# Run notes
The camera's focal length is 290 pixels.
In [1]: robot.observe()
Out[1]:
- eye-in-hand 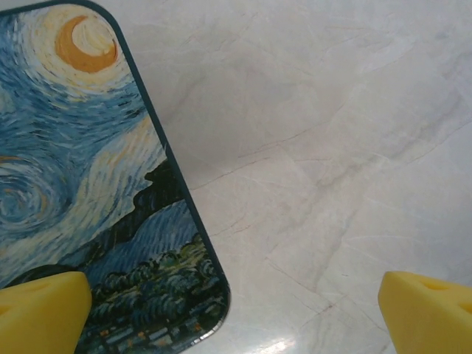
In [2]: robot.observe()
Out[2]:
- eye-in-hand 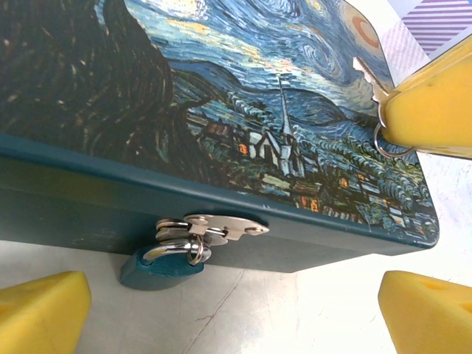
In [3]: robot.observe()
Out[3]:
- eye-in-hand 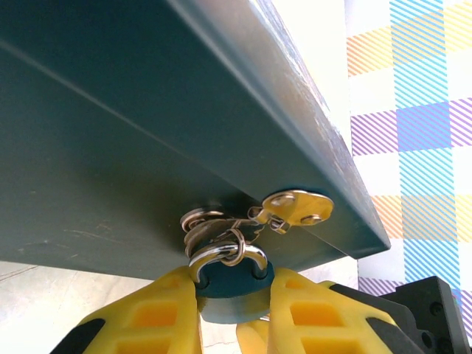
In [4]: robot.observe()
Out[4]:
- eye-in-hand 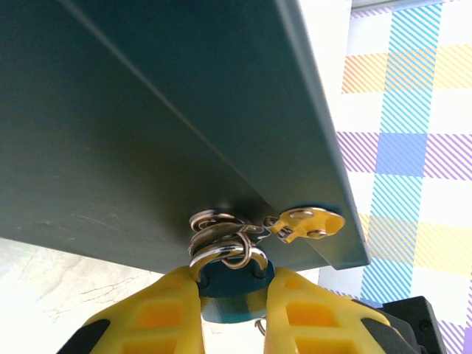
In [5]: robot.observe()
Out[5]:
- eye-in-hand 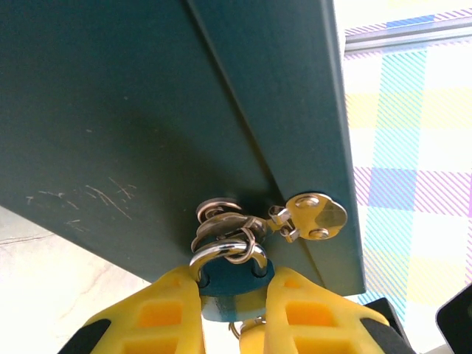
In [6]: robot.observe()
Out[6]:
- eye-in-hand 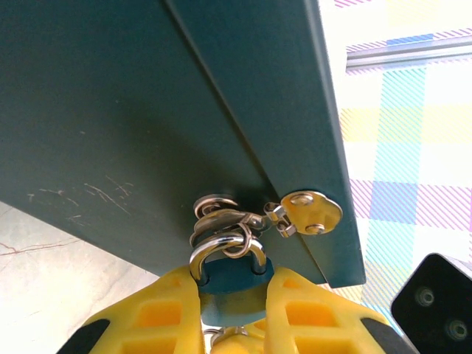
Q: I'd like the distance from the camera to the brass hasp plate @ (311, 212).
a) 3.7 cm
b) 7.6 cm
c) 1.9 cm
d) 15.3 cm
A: b
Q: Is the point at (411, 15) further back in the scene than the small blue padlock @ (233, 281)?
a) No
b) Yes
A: b
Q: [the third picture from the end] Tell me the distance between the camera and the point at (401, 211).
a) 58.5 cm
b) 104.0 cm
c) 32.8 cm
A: a
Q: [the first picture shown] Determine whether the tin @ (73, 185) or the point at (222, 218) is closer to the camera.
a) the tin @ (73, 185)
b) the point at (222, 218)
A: a
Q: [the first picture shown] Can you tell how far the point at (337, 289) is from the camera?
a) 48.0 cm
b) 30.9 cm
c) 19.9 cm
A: c
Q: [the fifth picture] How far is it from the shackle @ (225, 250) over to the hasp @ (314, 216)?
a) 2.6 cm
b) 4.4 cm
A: a
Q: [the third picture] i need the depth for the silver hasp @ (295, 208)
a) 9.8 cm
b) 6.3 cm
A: b
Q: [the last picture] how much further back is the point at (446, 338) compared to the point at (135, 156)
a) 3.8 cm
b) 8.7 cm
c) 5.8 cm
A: c
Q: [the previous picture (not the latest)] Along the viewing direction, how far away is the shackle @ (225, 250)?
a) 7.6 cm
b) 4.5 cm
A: a
